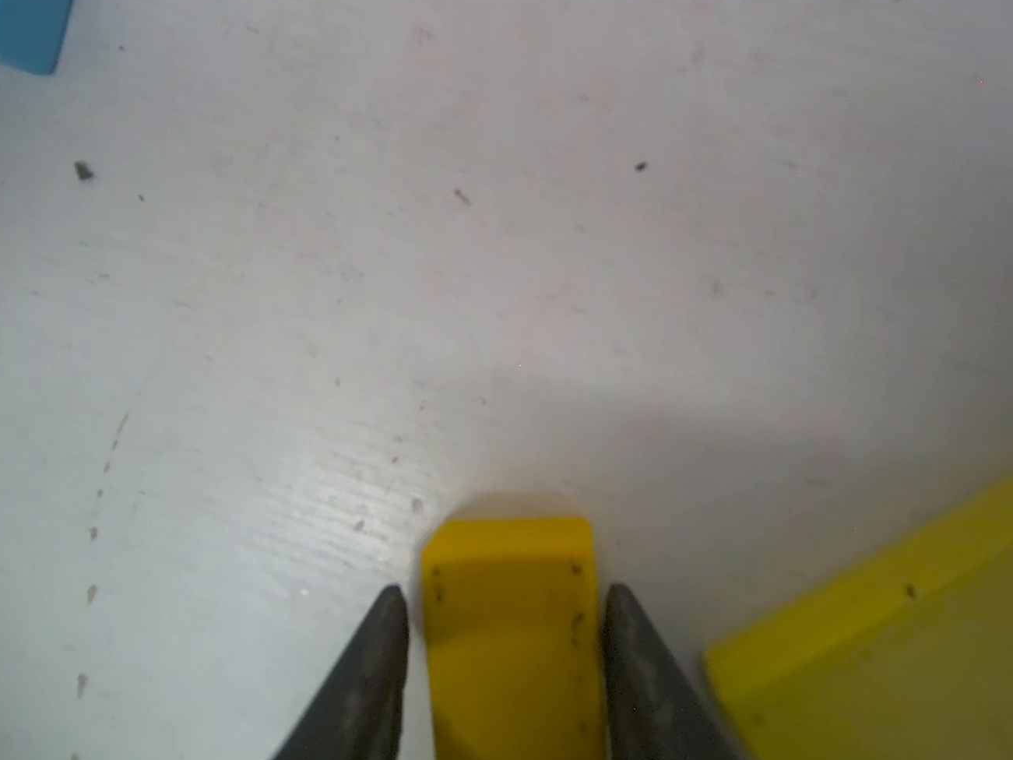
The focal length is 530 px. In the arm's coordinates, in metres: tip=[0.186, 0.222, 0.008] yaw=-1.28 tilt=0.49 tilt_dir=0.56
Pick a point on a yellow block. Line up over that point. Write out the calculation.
Yellow block: pixel (511, 661)
Where the gripper would land: (496, 616)
Offset right in the picture ~ 0.003 m
Offset up in the picture ~ 0.001 m
Picture right, in the arm's axes = (cos(yaw), sin(yaw)) = (cos(-1.28), sin(-1.28)) = (0.287, -0.958)
Picture up, in the arm's axes = (-sin(yaw), cos(yaw)) = (0.958, 0.287)
Move = offset right * picture right + offset up * picture up = 0.003 * (0.287, -0.958) + 0.001 * (0.958, 0.287) = (0.002, -0.003) m
New position = tip + move = (0.186, 0.222) + (0.002, -0.003) = (0.188, 0.219) m
Distance to move = sqrt(0.002**2 + (-0.003)**2) = 0.004 m
Lined up before moving (within 0.02 m)? 0.004 < 0.02, so yes
